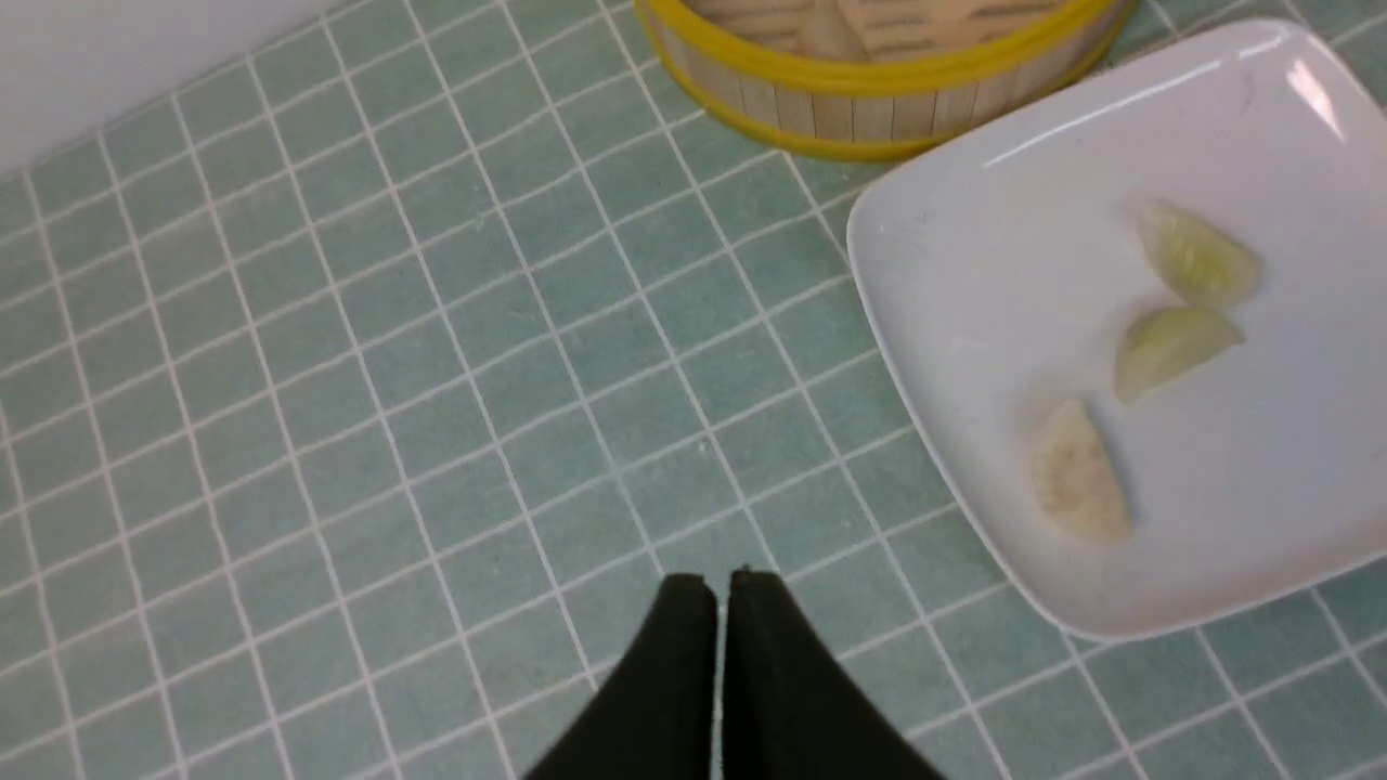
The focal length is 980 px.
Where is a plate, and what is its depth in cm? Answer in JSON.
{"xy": [975, 218], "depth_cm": 45.0}
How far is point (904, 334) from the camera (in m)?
0.439
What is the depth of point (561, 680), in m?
0.432
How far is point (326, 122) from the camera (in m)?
0.538
